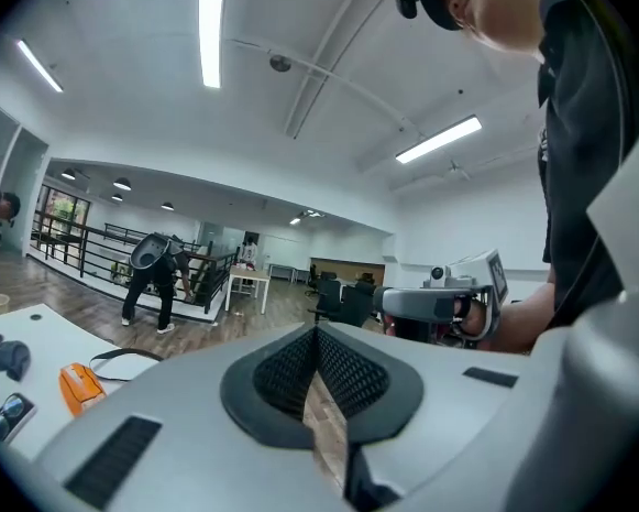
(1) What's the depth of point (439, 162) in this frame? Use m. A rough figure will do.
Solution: 2.28 m.
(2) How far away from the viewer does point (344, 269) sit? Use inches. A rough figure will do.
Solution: 214 in.
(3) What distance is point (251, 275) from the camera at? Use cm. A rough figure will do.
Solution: 306 cm.
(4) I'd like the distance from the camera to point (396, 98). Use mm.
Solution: 1489 mm.
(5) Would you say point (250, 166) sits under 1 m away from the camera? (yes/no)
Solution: No.
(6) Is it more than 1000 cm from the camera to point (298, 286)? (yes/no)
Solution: No.
